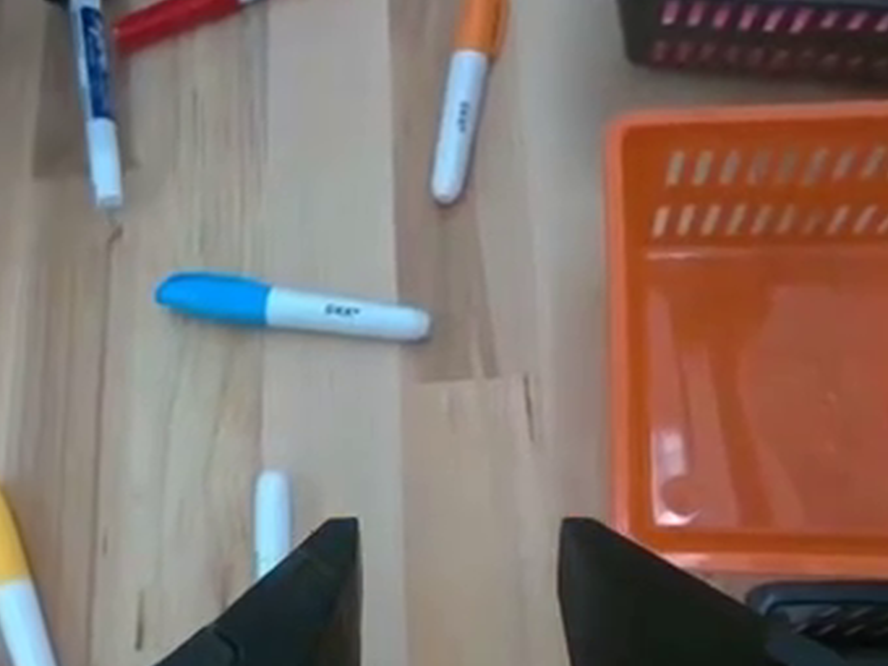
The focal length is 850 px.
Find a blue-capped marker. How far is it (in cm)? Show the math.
Pixel: (223, 296)
Endpoints: (156, 287), (427, 329)
Size in the image = sqrt((427 - 156)^2 + (329 - 287)^2) = 274 px
Physical size: about 8.8 cm
Distance from the camera = focal length * physical size / size in the image = 850 * 8.8 / 274 = 27.3 cm
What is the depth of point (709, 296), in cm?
25.1
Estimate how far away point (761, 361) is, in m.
0.24
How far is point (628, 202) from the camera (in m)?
0.23
